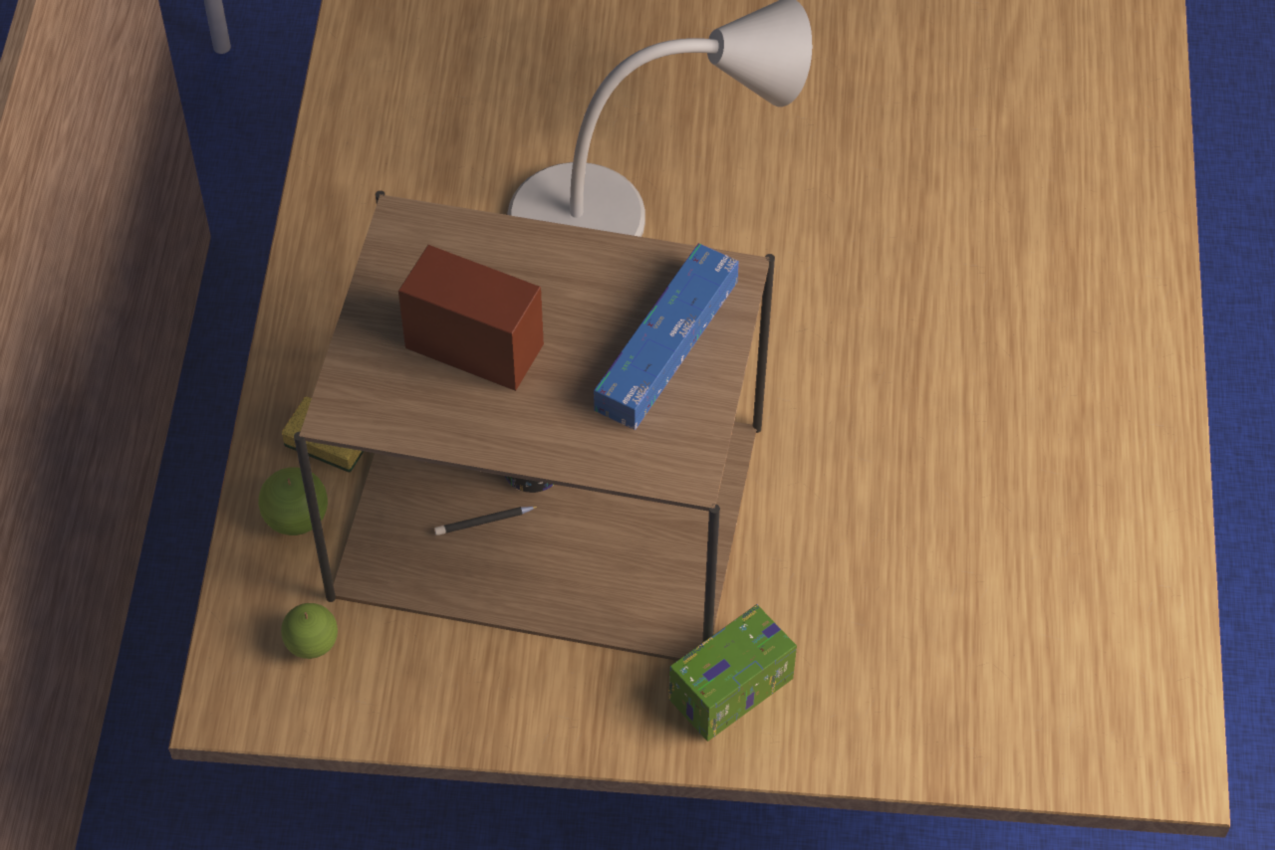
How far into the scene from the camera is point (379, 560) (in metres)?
2.781

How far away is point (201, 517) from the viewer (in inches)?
141.91

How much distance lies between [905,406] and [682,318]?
0.466 metres

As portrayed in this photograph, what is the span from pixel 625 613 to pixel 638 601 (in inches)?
0.84

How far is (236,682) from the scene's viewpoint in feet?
8.873

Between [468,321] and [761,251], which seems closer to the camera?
[468,321]

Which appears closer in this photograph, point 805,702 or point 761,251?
point 805,702

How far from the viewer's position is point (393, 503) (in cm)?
282.3

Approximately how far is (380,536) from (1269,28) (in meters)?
2.032

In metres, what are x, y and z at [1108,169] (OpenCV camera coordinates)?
(0.578, -0.314, 3.103)

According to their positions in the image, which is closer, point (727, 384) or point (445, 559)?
point (727, 384)

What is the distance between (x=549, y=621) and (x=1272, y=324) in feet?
5.041

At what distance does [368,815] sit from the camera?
10.978 feet

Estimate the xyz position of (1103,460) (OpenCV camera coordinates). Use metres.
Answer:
(0.528, 0.040, 2.866)

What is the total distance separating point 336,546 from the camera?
9.183 ft

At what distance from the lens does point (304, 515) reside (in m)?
2.760

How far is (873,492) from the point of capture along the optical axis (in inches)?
111.85

